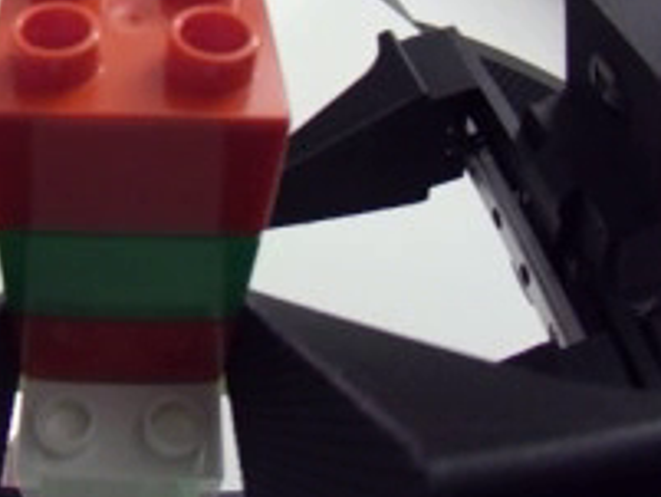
| the point at (343, 172) depth (from camera) | 22 centimeters |
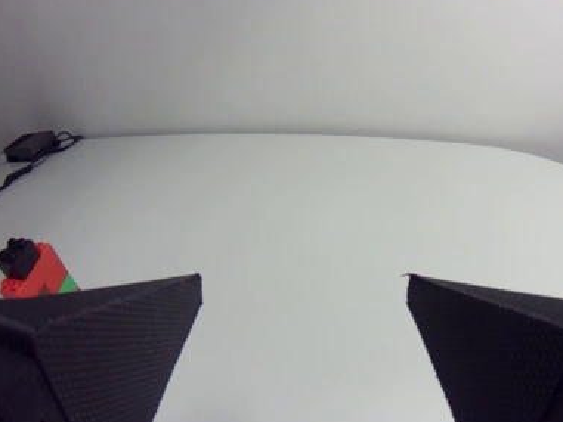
| the point at (423, 288) depth (from camera) | 10 centimeters |
